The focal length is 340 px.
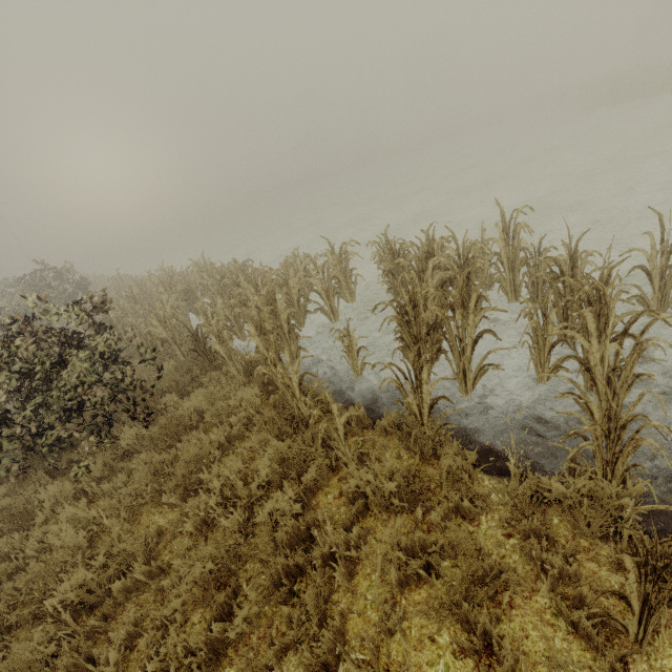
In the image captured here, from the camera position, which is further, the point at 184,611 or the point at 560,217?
the point at 560,217

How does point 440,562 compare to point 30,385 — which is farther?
point 30,385

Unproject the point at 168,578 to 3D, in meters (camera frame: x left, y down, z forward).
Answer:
(1.72, 2.49, 3.45)

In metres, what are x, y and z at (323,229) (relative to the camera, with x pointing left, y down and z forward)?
(0.75, -6.60, 20.81)

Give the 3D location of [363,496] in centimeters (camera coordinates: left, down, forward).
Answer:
(-31, 178, 374)

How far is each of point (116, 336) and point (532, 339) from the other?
6931 mm

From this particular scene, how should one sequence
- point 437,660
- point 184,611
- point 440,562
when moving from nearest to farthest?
point 437,660, point 440,562, point 184,611

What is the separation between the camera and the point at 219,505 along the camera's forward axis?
4301mm

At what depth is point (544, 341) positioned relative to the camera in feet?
13.6

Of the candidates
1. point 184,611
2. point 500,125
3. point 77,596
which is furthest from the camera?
point 500,125

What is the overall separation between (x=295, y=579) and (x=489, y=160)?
27.7 meters

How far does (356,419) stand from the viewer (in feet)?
15.4

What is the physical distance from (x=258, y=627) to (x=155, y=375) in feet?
19.3

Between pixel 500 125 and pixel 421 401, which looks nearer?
pixel 421 401

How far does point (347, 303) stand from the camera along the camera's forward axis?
9.38m

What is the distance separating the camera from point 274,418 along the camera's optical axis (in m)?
4.57

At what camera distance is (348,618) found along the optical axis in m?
2.86

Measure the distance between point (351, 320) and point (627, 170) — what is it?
1188 centimetres

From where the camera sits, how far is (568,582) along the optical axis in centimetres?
257

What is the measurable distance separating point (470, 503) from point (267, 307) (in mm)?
4236

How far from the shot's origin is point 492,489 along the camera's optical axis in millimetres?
3199
